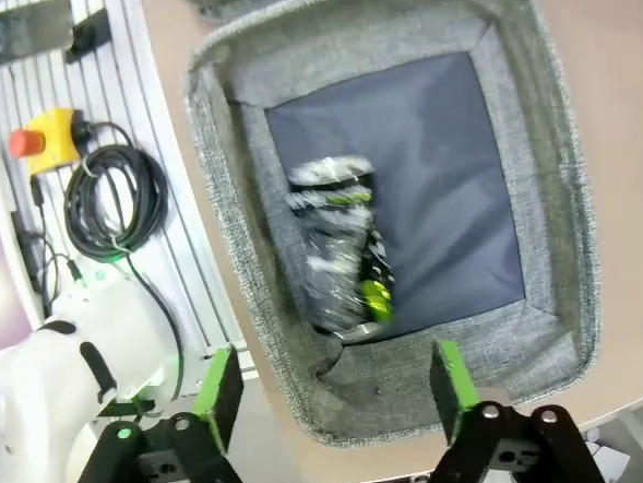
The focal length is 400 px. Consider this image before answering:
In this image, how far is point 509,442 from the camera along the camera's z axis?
85 millimetres

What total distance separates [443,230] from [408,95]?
0.343 ft

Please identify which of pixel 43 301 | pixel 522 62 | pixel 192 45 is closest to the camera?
pixel 522 62

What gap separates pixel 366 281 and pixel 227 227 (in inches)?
4.81

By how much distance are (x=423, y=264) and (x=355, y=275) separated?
0.054 m

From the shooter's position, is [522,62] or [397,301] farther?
[397,301]

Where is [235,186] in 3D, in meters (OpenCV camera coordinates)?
(-0.054, -0.035, 0.245)

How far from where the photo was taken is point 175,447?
3.39 inches

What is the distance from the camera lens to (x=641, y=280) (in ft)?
0.939

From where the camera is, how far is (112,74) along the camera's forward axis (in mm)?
451

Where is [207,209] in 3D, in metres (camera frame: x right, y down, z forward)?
(-0.095, -0.027, 0.323)

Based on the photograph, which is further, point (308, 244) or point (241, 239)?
point (308, 244)

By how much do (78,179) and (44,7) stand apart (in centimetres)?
24.4

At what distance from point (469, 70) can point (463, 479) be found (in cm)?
27.3

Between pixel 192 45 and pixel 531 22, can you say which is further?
pixel 192 45

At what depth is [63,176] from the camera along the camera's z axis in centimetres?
48.1

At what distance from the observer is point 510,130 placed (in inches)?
10.41

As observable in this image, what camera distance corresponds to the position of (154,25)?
294 mm

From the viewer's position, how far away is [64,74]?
0.458 m

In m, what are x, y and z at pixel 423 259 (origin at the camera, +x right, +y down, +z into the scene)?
(0.079, 0.014, 0.300)

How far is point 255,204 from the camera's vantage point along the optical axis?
29.0 cm

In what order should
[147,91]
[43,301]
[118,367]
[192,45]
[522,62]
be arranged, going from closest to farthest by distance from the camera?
[522,62], [192,45], [118,367], [147,91], [43,301]

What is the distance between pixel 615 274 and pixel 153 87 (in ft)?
1.814
